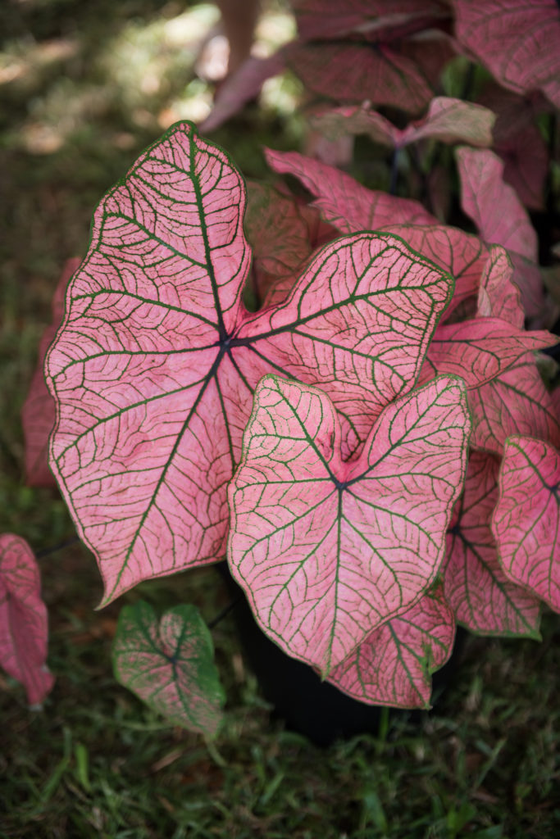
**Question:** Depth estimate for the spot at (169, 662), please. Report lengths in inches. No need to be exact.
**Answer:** 30 inches.

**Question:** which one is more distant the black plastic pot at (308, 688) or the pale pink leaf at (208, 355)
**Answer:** The black plastic pot.

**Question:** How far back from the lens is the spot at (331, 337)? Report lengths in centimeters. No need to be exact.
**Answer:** 63 centimeters.

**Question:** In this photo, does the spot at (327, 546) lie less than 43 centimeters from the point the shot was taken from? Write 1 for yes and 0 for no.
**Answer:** 0

